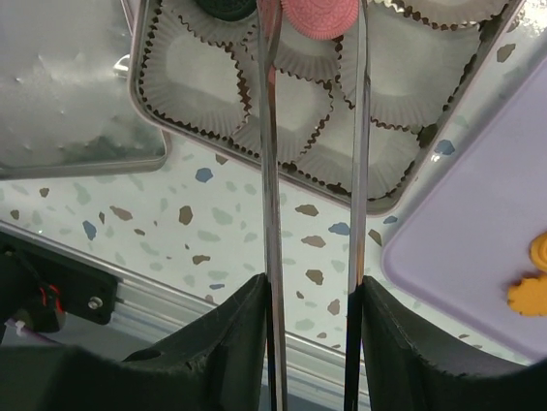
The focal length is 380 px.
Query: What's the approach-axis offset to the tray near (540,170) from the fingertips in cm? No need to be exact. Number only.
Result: 13
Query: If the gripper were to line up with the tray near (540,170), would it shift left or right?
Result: right
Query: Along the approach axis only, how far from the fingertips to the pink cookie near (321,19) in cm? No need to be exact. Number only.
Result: 12
